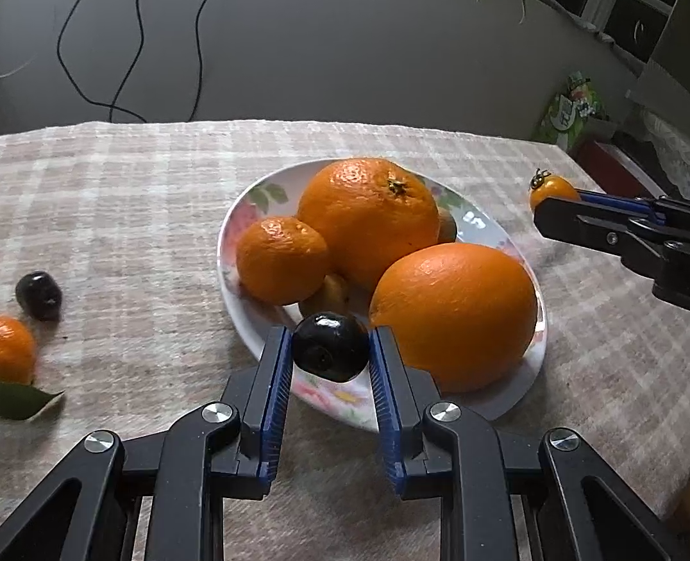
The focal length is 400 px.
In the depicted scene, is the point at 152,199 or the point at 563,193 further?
the point at 152,199

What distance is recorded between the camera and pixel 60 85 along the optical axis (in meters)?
0.40

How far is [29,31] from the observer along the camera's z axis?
323mm

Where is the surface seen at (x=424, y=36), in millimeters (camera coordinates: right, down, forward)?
(143, -417, 579)

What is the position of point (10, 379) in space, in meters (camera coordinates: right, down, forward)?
(-0.135, 0.046, 0.115)

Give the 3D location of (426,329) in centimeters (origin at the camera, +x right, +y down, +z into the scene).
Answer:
(3.0, 1.8, 14.2)

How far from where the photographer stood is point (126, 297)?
0.589 ft

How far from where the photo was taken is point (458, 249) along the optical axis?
6.31 inches

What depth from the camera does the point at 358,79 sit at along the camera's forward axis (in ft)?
1.99

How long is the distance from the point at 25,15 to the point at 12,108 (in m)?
0.15

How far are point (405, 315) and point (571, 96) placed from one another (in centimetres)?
92.4

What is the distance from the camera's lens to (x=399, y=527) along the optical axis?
0.459 feet

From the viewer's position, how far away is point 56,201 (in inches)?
7.93

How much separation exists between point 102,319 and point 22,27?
1.639 ft

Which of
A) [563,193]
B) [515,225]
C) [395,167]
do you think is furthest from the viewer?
[515,225]

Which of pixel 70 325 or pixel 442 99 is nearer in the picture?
pixel 70 325

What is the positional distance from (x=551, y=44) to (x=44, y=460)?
39.36 inches

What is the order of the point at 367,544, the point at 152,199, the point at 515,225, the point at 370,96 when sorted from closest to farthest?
the point at 367,544
the point at 152,199
the point at 515,225
the point at 370,96

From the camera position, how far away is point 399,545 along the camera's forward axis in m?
0.14

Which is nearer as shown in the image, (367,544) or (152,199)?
(367,544)

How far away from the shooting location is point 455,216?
9.86 inches

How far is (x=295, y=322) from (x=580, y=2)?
2.24m

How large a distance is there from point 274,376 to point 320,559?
0.09 metres
